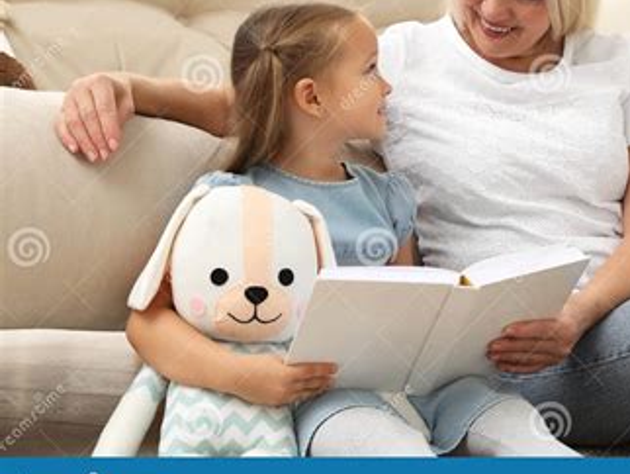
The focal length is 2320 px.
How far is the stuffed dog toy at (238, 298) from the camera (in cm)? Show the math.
Opposite edges: (213, 187), (213, 455)
Real span ≈ 29.3 cm
Span in the image = 455 - 187 = 268 px
Distance = focal length * real span / span in the image = 2320 * 29.3 / 268 = 253.6 cm
